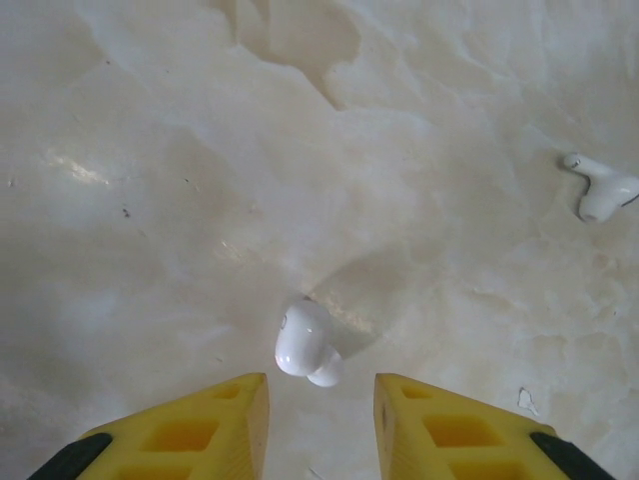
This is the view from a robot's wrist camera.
Q1. the depth at the spot at pixel x=12, y=243?
[A] 9 cm
[B] 4 cm
A1. A

Q2. the depth at the spot at pixel x=613, y=318?
[A] 9 cm
[B] 17 cm
A2. B

Q3. the depth at the spot at pixel x=407, y=179?
[A] 21 cm
[B] 13 cm
[C] 35 cm
[D] 8 cm
A3. B

Q4. the depth at the spot at pixel x=157, y=91?
[A] 3 cm
[B] 10 cm
[C] 5 cm
A4. B

Q5. the depth at the spot at pixel x=239, y=318?
[A] 6 cm
[B] 11 cm
[C] 8 cm
A5. B

Q6. the depth at the spot at pixel x=132, y=313?
[A] 10 cm
[B] 3 cm
[C] 6 cm
[D] 2 cm
A6. A

